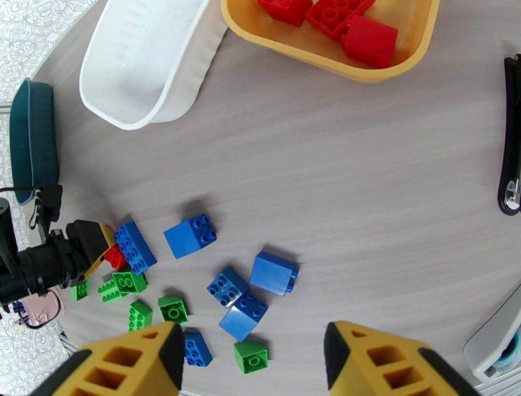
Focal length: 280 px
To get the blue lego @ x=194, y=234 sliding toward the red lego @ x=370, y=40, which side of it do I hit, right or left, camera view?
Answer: Left.
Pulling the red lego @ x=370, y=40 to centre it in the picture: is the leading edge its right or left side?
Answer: Left.
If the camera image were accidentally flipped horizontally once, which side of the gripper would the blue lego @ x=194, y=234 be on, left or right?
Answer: Right.
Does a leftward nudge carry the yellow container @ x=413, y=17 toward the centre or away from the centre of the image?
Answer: Toward the centre.
